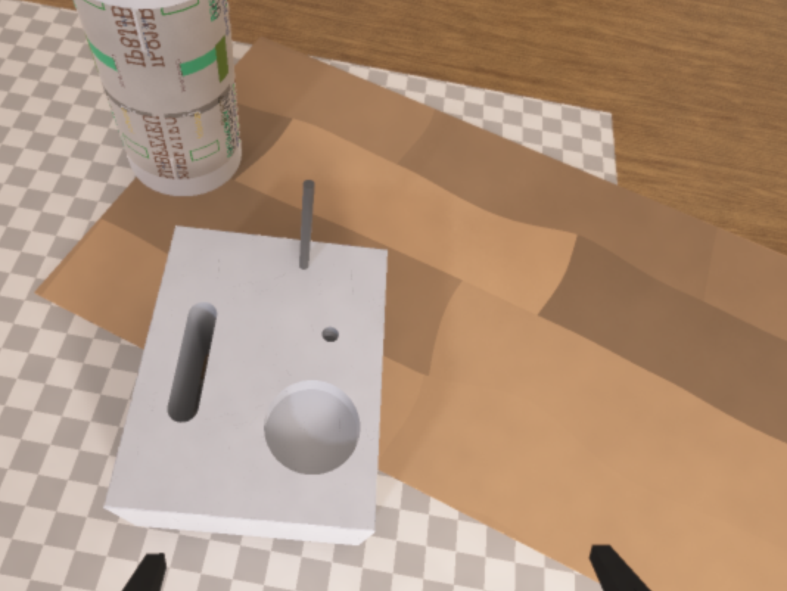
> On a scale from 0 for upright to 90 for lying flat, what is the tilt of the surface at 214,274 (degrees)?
90
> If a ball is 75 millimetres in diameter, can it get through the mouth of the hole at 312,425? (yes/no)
No
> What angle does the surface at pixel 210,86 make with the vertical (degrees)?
0
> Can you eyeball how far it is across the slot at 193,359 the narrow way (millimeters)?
12
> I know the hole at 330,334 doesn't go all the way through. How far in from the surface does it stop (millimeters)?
9
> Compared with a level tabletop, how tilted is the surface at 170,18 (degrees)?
90
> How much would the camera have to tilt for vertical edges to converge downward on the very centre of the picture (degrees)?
30
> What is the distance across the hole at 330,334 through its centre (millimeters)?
7
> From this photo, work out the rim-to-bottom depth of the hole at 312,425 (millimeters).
11
